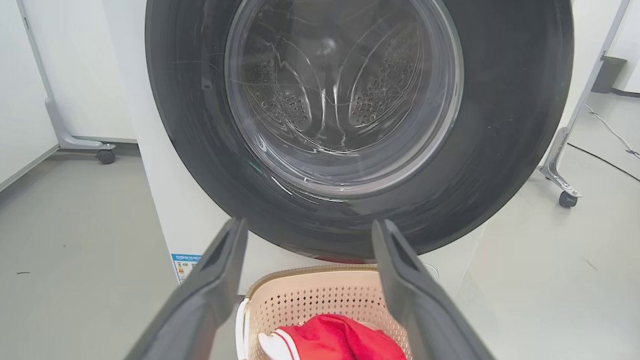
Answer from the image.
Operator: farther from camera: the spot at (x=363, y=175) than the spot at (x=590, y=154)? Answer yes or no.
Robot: No.
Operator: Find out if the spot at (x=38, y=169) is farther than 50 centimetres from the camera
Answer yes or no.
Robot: Yes.
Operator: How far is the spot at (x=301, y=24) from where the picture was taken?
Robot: About 42.4 centimetres.
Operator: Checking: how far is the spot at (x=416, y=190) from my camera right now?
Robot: About 43.6 centimetres.
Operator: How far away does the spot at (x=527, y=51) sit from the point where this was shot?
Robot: About 30.4 centimetres.
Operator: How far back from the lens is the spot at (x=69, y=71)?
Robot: About 98.8 centimetres.
